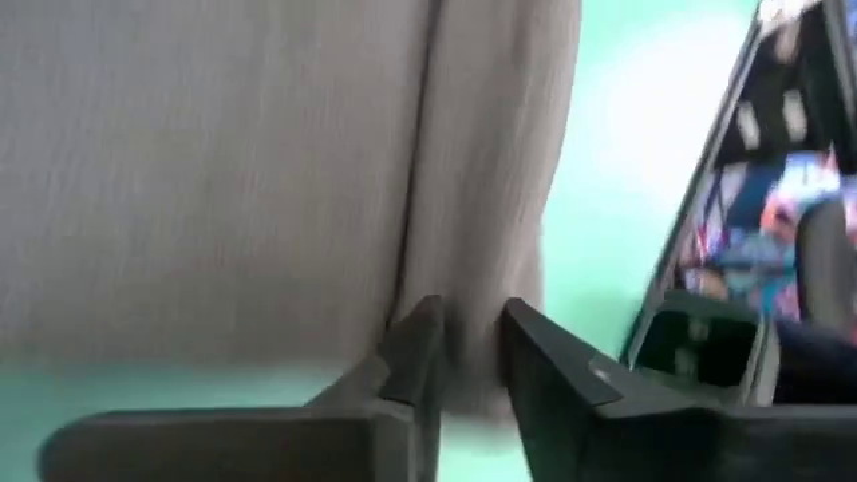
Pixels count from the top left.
- the towel near (462, 342) side-to-side offset: left by 0.3 centimeters
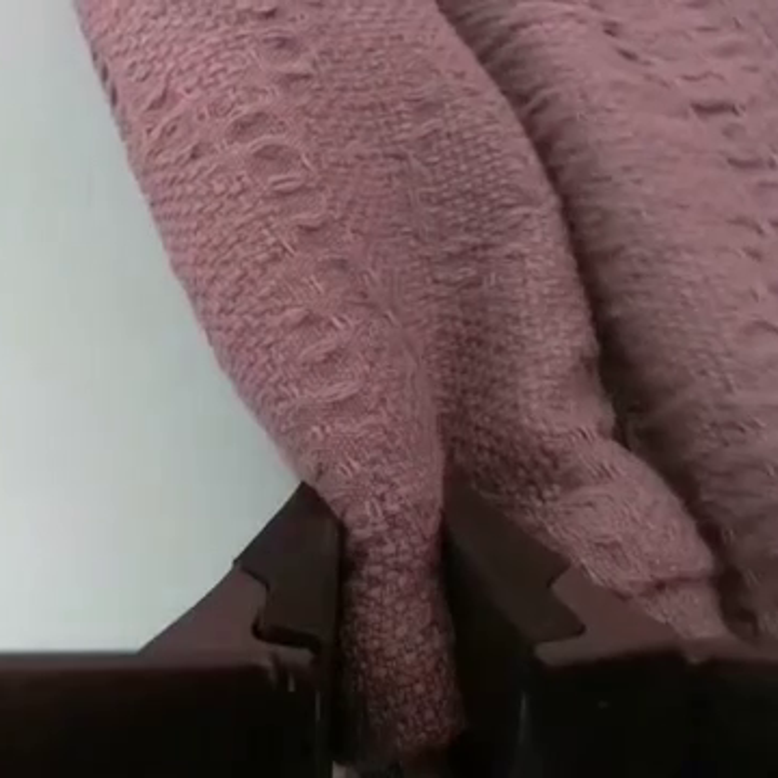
- the towel near (398, 567) side-to-side offset: right by 0.2 centimeters
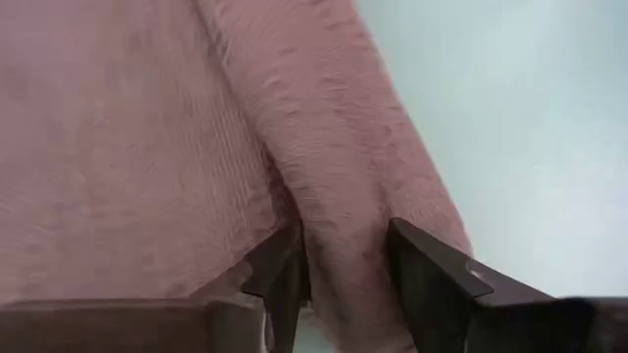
- the towel near (342, 244) side-to-side offset: left by 0.1 centimeters
